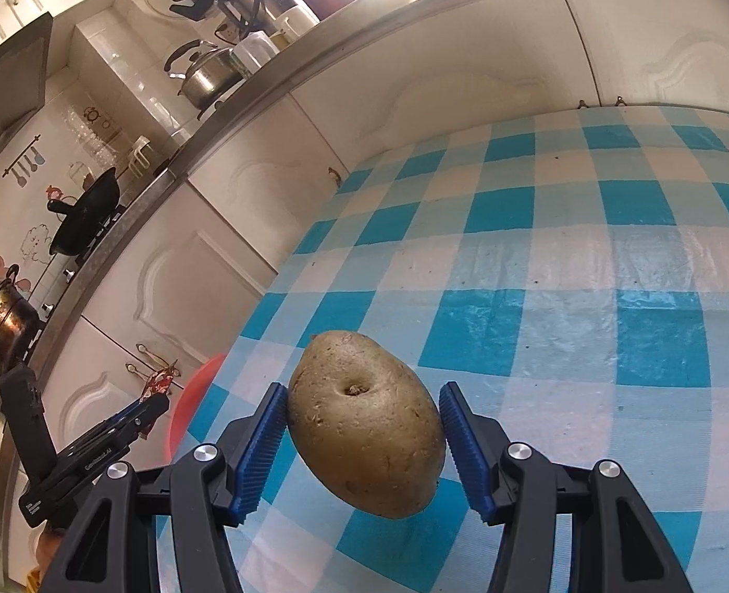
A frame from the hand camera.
The spot at pixel [400, 159] and the spot at pixel [316, 153]: which one is nearer to the camera? -> the spot at pixel [400, 159]
Note to self: check how much farther the spot at pixel [375, 162] is from the camera than the spot at pixel [378, 188]. [centimetres] Roughly is fine. Spell it out. -> seven centimetres
Work out how far the spot at pixel [266, 272] is from the camera's viewpoint. [centimetres] Roughly is fine. Spell it out. -> eighty-eight centimetres
Next, the distance between the spot at pixel [316, 153] and the spot at pixel [375, 162]. [centimetres] Roughly is fine. Spell it out. -> twelve centimetres
So how far away from us is the spot at pixel [448, 495] in this picture in centimetres? Roughly is fine. Spell it out. -> twelve centimetres
